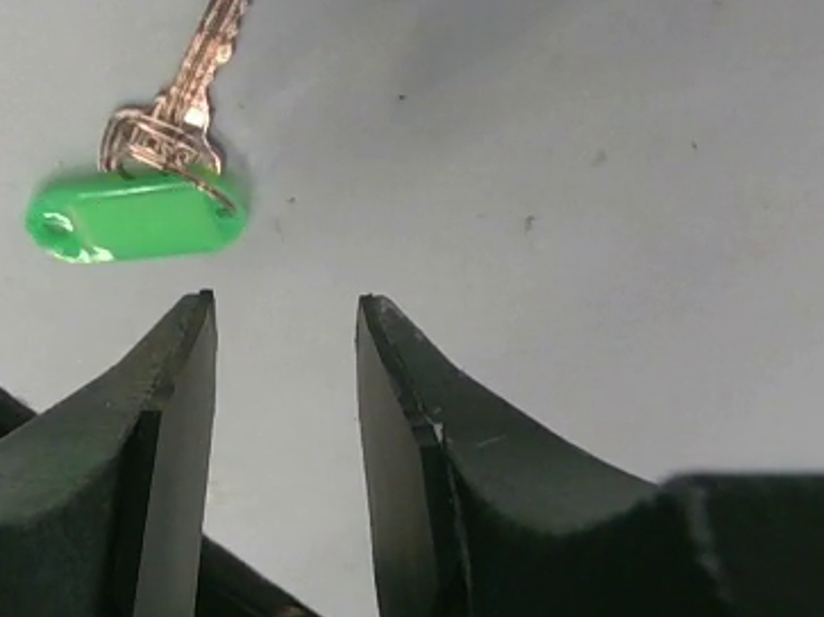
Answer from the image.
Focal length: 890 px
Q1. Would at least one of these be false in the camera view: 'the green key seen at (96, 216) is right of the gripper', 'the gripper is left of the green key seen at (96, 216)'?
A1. yes

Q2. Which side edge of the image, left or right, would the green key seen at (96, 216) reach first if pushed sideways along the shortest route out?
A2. left

